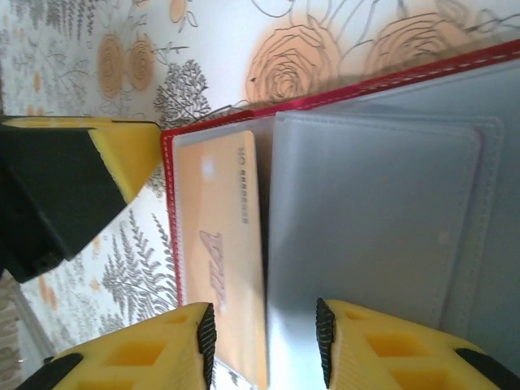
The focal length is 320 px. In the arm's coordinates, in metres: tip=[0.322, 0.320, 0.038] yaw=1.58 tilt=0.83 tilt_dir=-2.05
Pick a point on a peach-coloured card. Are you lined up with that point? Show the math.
Peach-coloured card: pixel (219, 252)
Where the gripper would land if lowered straight down: (291, 302)
Gap right in the picture ~ -0.032 m
Gap up in the picture ~ 0.012 m
Picture right, in the arm's axes = (cos(yaw), sin(yaw)) = (cos(1.58), sin(1.58)) = (-0.009, 1.000)
Picture up, in the arm's axes = (-sin(yaw), cos(yaw)) = (-1.000, -0.009)
Move = gap right * picture right + gap up * picture up = -0.032 * (-0.009, 1.000) + 0.012 * (-1.000, -0.009) = (-0.012, -0.032) m
New position = tip + move = (0.322, 0.320) + (-0.012, -0.032) = (0.310, 0.288) m
Distance to move = sqrt((-0.012)**2 + (-0.032)**2) = 0.034 m
Lined up (within 0.02 m)? 0.034 >= 0.02, so no
